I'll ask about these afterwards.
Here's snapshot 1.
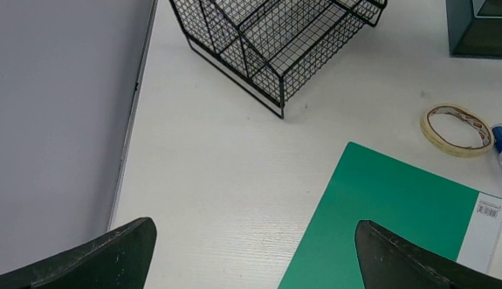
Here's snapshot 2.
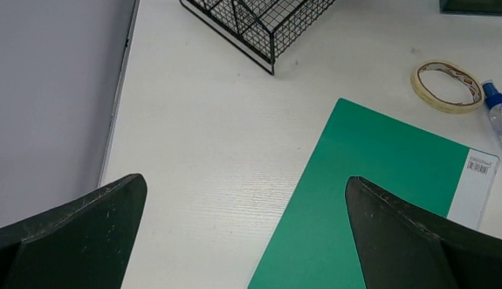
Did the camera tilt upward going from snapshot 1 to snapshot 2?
no
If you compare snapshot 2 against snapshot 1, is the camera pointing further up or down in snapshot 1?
up
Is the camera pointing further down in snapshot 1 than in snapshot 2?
no
